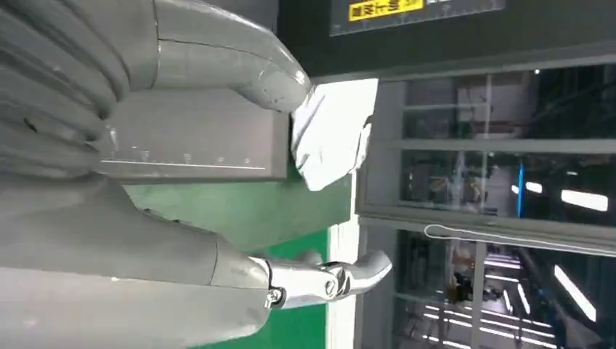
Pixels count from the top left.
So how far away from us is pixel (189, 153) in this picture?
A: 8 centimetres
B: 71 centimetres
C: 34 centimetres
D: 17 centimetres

C: 34 centimetres

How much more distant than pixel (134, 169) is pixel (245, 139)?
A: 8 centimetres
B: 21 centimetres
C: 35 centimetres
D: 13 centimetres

D: 13 centimetres

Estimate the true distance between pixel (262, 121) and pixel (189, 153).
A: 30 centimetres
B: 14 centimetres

B: 14 centimetres

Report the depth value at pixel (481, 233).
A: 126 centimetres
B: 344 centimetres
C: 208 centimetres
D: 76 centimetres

C: 208 centimetres

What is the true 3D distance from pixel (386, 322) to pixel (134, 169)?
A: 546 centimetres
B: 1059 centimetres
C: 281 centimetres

C: 281 centimetres

